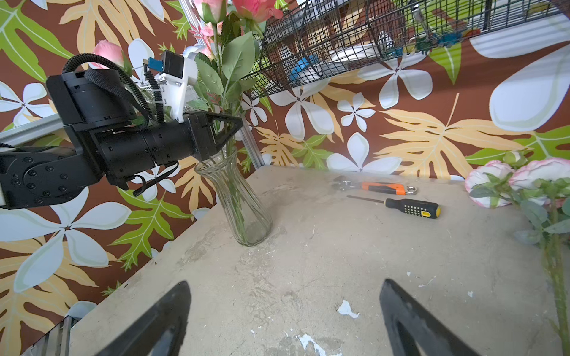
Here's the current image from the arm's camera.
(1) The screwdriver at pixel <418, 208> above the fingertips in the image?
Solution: yes
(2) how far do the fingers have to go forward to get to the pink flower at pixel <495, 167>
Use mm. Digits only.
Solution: 246
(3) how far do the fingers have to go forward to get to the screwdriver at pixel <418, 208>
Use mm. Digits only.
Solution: 250
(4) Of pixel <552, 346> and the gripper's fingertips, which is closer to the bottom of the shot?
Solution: pixel <552, 346>
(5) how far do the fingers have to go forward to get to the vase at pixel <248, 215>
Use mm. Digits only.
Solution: 314
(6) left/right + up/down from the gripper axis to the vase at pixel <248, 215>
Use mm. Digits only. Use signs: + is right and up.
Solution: [-85, -192]
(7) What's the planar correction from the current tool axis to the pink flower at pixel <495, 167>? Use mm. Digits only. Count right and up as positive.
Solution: [+352, -47]
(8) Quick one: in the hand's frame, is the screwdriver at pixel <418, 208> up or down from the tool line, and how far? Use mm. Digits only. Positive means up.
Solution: -127
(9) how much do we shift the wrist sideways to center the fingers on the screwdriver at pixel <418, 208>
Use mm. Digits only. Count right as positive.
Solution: +250
